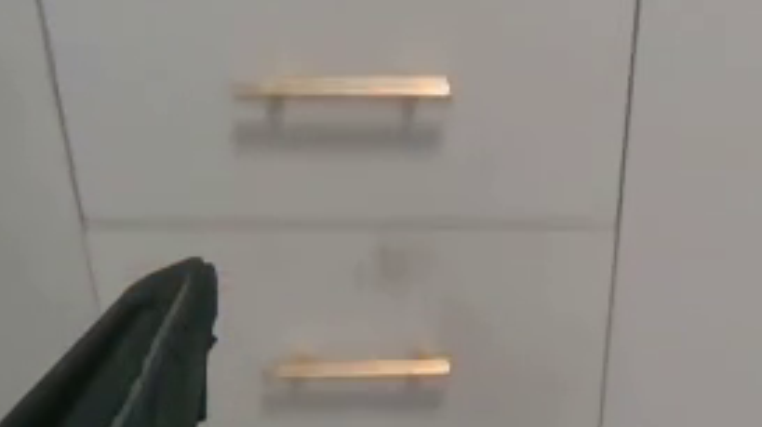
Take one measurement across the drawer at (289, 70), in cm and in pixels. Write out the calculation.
Physical span ~ 40.1 cm
Edges: (57, 66), (626, 76)
Apparent span = sqrt((626 - 57)**2 + (76 - 66)**2) = 569 px
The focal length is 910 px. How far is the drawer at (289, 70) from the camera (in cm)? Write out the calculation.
Depth = focal length * physical span / apparent span = 910 * 40.1 / 569 = 64.1 cm
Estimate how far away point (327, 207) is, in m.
0.70
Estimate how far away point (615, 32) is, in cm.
65.0
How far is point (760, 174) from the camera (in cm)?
71.8
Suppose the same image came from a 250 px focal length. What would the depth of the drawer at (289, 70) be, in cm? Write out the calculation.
Depth = focal length * physical span / apparent span = 250 * 40.1 / 569 = 17.6 cm
